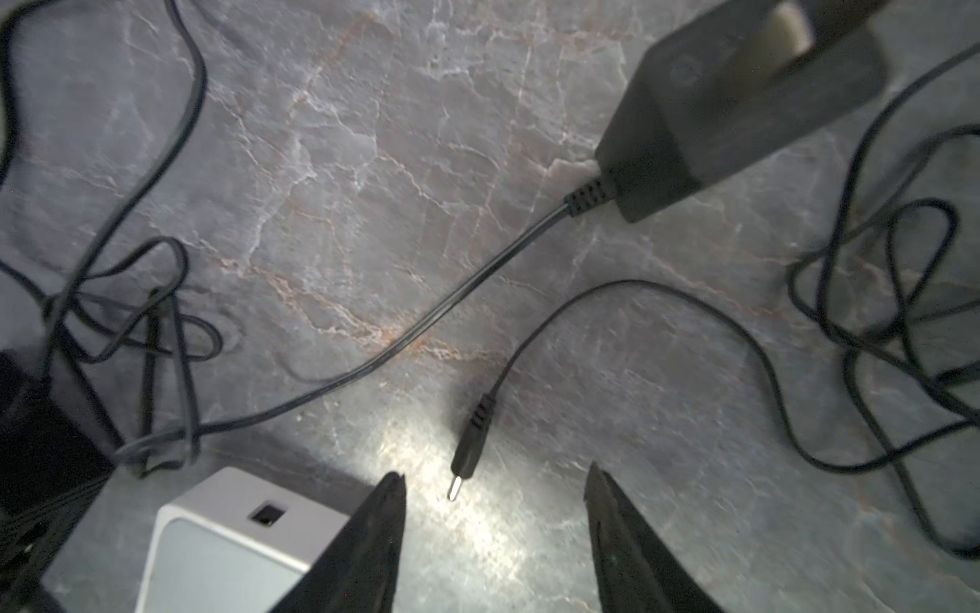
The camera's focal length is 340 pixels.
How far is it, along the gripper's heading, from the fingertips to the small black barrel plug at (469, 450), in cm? Still 1.7 cm.
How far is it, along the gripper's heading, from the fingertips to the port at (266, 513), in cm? Still 1.1 cm.
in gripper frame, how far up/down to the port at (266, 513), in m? Move 0.026 m down.
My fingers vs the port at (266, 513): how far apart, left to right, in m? 0.076 m left or so.
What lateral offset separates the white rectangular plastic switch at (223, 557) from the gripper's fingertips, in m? Approximately 0.085 m left.
